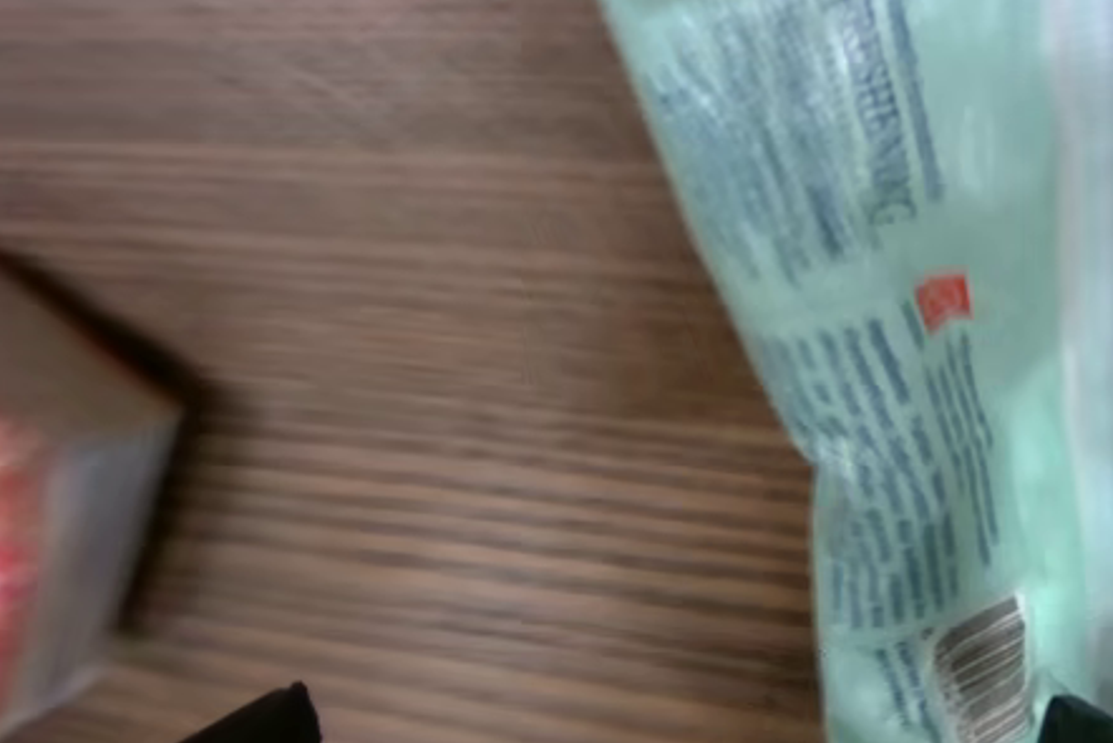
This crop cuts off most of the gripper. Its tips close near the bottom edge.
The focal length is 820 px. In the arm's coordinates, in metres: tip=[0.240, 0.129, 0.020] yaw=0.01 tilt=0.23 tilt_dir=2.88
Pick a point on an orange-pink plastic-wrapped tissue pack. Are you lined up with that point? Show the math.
Orange-pink plastic-wrapped tissue pack: at (23, 431)
Spot straight below the gripper: (724, 578)
Offset right in the picture ≈ -0.099 m
Offset up in the picture ≈ 0.024 m
Picture right, in the arm's axes = (cos(yaw), sin(yaw)) = (cos(0.01), sin(0.01)) = (1.000, 0.010)
Picture up, in the arm's axes = (-sin(yaw), cos(yaw)) = (-0.010, 1.000)
Move = offset right * picture right + offset up * picture up = -0.099 * (1.000, 0.010) + 0.024 * (-0.010, 1.000) = (-0.099, 0.023) m
Goal = tip + move = (0.240, 0.129) + (-0.099, 0.023) = (0.141, 0.152) m
Length of the move = sqrt((-0.099)^2 + 0.023^2) = 0.102 m
Lined up (within 0.02 m)? 0.102 >= 0.02, so no
